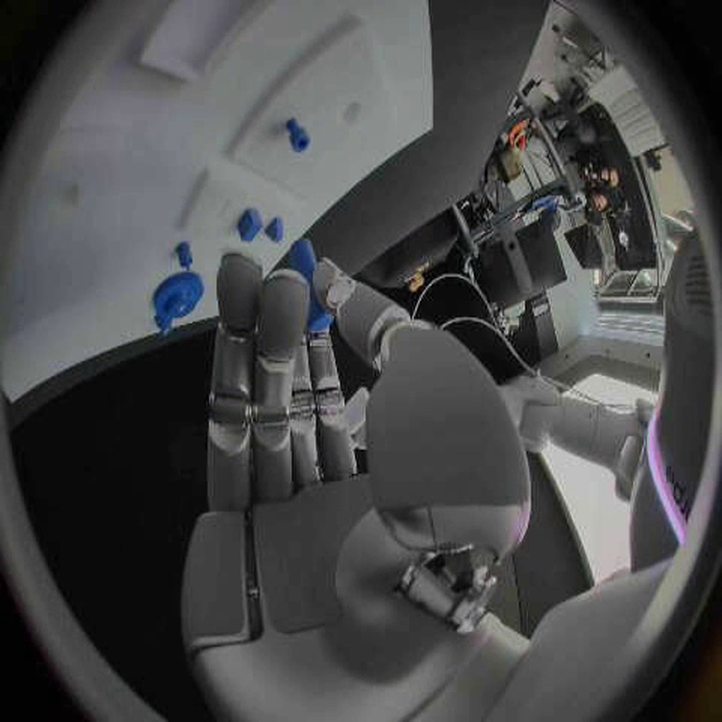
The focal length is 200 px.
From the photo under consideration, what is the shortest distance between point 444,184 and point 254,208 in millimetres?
378

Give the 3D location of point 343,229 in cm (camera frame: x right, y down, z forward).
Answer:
(-2.0, -18.5, 33.0)

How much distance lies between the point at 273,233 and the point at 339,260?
28.8cm

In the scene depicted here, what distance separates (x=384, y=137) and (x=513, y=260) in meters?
1.064

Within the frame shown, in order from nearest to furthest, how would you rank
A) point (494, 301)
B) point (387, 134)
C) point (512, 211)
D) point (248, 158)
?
point (248, 158) < point (387, 134) < point (512, 211) < point (494, 301)

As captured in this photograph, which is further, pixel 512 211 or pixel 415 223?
pixel 512 211

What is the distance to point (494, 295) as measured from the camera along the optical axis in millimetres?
1009

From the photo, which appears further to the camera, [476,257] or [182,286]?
[476,257]

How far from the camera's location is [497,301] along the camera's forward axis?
1.002m

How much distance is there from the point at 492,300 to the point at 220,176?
131.6 centimetres

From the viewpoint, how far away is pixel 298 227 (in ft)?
0.788

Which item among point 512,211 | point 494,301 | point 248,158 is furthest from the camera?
point 494,301

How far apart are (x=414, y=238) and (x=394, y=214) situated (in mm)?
970

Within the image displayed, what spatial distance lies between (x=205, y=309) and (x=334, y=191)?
0.742 feet

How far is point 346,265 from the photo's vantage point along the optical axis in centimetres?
52.3

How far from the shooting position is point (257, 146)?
0.341 feet

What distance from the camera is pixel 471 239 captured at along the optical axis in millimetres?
920

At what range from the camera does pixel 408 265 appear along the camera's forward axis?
131.5cm

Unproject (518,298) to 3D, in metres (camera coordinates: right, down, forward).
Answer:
(0.893, -0.269, 0.877)

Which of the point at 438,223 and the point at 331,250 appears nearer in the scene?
the point at 331,250

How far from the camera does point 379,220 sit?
368 mm

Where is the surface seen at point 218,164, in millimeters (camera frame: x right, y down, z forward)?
(-96, -111, 98)

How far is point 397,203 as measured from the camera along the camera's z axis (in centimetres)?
33.8
